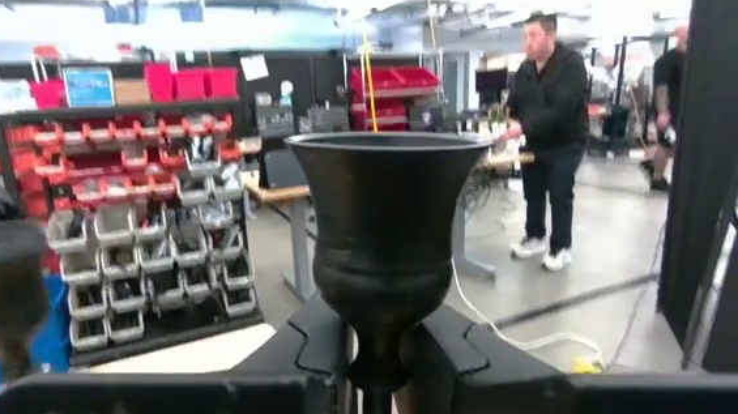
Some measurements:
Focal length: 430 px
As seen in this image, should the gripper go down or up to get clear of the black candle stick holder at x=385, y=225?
Down.

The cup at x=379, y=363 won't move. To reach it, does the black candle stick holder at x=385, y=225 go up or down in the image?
Down.

